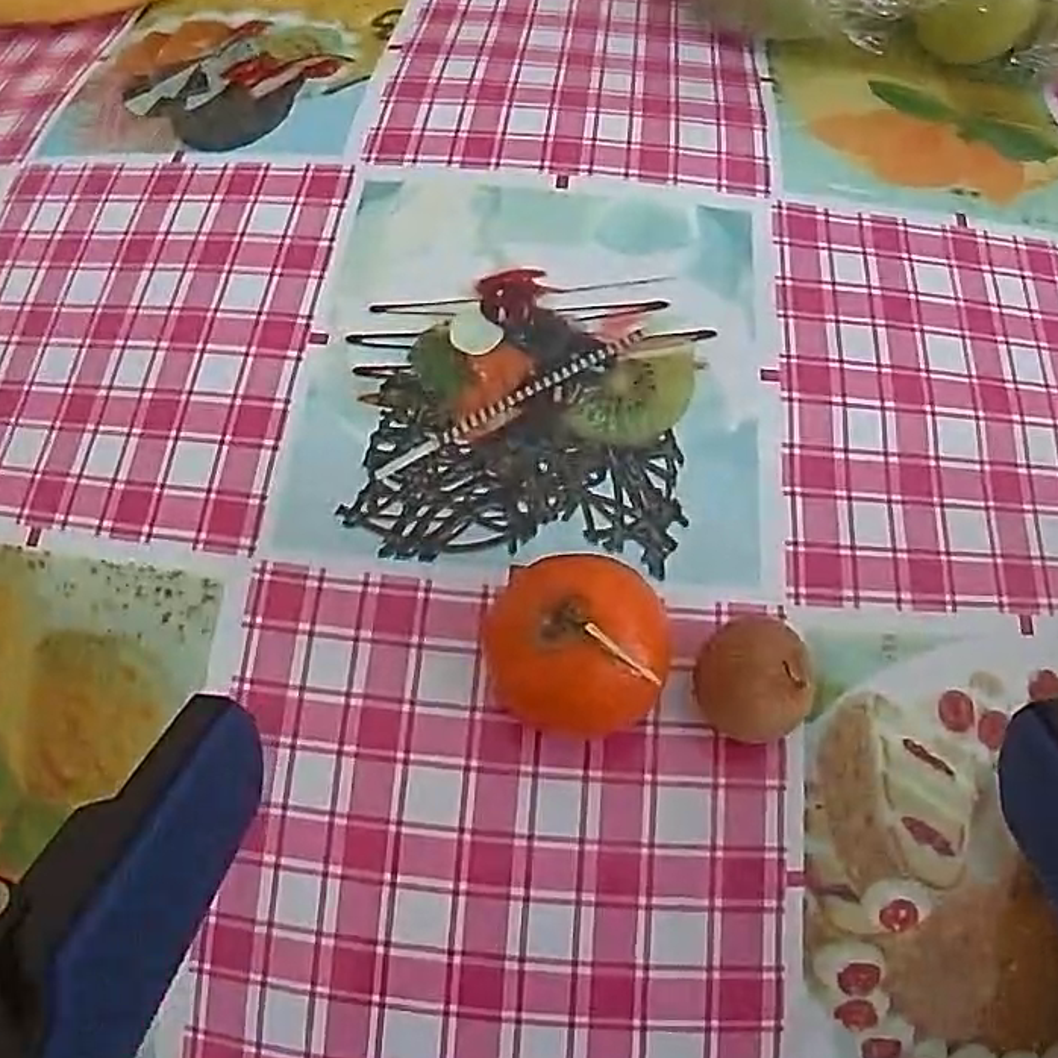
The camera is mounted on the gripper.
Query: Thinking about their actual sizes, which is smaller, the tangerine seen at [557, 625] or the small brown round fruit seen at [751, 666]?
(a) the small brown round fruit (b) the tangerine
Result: a
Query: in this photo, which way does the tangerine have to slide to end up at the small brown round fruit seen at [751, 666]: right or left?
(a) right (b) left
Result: a
